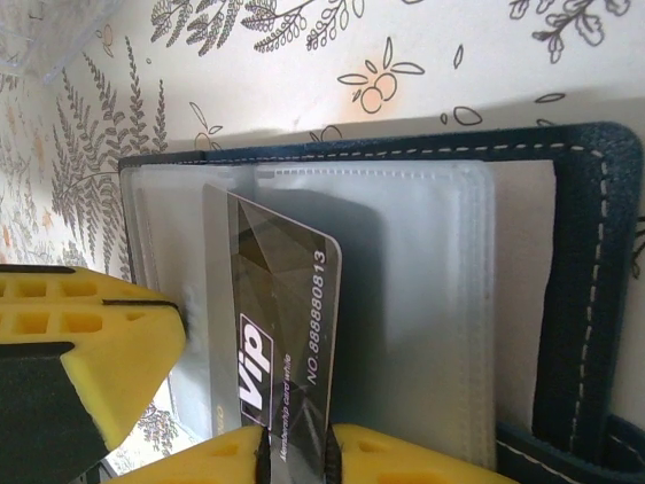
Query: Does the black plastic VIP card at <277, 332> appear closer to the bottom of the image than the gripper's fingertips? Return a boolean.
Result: False
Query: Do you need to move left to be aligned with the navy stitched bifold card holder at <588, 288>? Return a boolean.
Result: False
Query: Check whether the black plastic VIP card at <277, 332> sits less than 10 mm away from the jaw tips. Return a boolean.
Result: False
